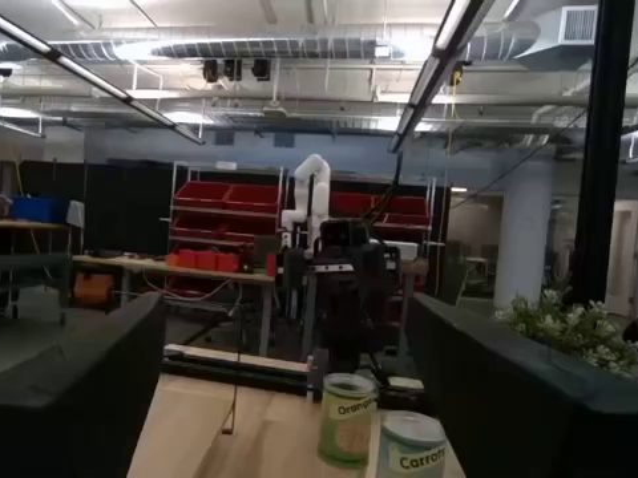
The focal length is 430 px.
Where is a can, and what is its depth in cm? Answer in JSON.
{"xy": [350, 406], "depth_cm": 51.7}
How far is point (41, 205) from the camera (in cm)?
352.3
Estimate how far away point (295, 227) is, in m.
2.892
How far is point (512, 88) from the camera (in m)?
3.861
